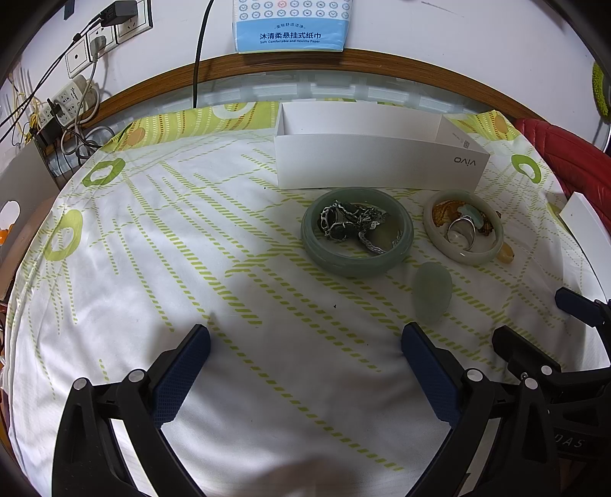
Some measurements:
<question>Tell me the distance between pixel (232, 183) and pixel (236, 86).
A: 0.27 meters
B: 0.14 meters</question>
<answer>A</answer>
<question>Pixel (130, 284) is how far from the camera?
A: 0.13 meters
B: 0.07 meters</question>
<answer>A</answer>
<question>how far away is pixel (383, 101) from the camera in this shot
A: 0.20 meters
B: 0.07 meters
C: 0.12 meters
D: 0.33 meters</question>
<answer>D</answer>
